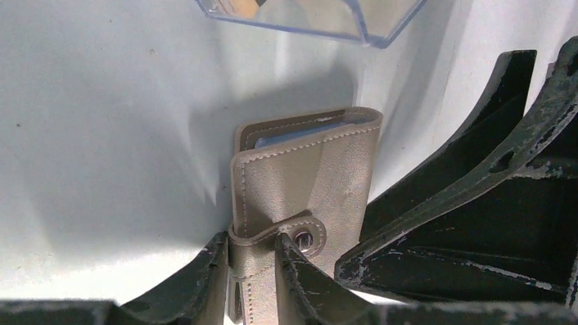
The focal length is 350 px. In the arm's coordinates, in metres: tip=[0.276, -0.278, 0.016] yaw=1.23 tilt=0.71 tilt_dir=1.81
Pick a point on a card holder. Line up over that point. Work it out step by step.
Card holder: at (300, 178)
Where the gripper would land: (251, 241)
Gap right in the image ≈ 0.020 m
Gap up in the image ≈ 0.026 m
Image right, in the arm's axes = (cos(yaw), sin(yaw)) = (cos(1.23), sin(1.23)) = (0.334, 0.942)
Image up, in the arm's axes = (-sin(yaw), cos(yaw)) = (-0.942, 0.334)
Move = gap right * image right + gap up * image up = 0.020 * (0.334, 0.942) + 0.026 * (-0.942, 0.334) = (-0.018, 0.028) m
Target = tip + move = (0.276, -0.278) + (-0.018, 0.028) = (0.258, -0.250) m
Length of the move = sqrt((-0.018)^2 + 0.028^2) = 0.033 m
Already lined up (within 0.02 m)? 0.033 >= 0.02, so no
